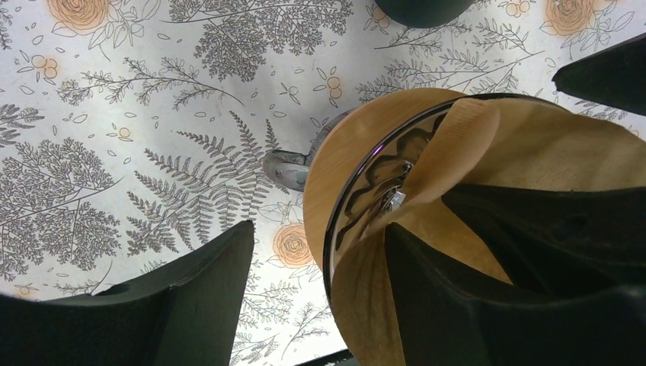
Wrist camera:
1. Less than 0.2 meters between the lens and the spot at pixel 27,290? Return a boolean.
False
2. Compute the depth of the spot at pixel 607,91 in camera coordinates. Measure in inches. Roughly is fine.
6 inches.
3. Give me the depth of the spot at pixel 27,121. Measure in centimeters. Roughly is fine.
24 centimeters.
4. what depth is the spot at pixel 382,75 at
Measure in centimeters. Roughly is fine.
25 centimeters.
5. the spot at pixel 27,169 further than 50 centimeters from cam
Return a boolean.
False
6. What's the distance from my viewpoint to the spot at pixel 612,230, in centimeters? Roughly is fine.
7 centimeters.
